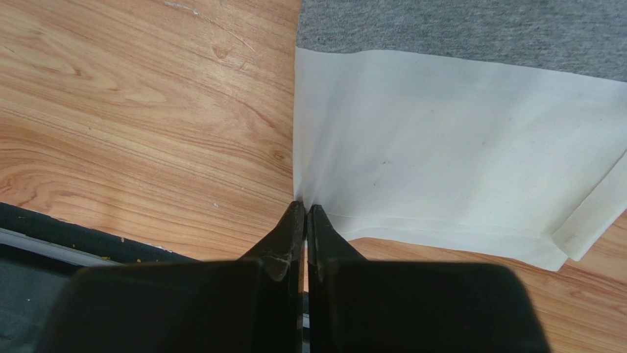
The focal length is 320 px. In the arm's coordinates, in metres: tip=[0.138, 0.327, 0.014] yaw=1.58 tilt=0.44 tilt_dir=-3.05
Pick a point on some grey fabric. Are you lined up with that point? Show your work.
Grey fabric: at (554, 35)
Going straight down, the gripper lands at: (308, 208)
Gap right in the image: about 0.091 m
Gap up in the image: about 0.076 m
Image right, in the arm's axes = (cos(yaw), sin(yaw)) = (cos(1.58), sin(1.58)) = (-0.009, 1.000)
Image up, in the arm's axes = (-sin(yaw), cos(yaw)) = (-1.000, -0.009)
Move = gap right * image right + gap up * image up = 0.091 * (-0.009, 1.000) + 0.076 * (-1.000, -0.009) = (-0.077, 0.090) m
Target = tip + move = (0.138, 0.327) + (-0.077, 0.090) = (0.061, 0.417) m
Length of the move = sqrt((-0.077)^2 + 0.090^2) = 0.118 m
Lined up (within 0.02 m)? 0.118 >= 0.02, so no
